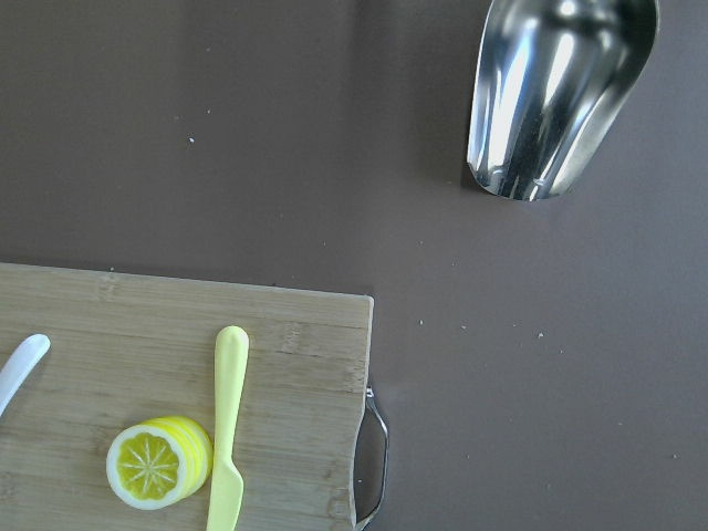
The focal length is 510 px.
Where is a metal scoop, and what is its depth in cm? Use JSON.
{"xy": [561, 61], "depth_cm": 31.1}
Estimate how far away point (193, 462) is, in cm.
34.2
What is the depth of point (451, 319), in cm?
34.9
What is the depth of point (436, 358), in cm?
35.1
